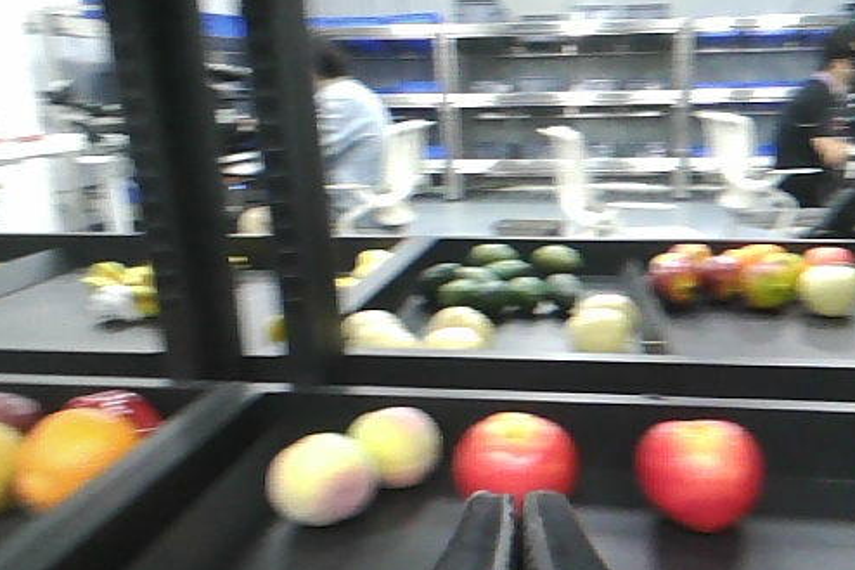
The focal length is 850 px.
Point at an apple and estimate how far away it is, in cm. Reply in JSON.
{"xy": [698, 468], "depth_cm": 68.2}
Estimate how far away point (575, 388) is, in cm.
92.2
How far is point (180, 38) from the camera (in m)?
0.827
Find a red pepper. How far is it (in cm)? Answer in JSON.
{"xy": [122, 402], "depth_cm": 84.9}
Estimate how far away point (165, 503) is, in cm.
68.0
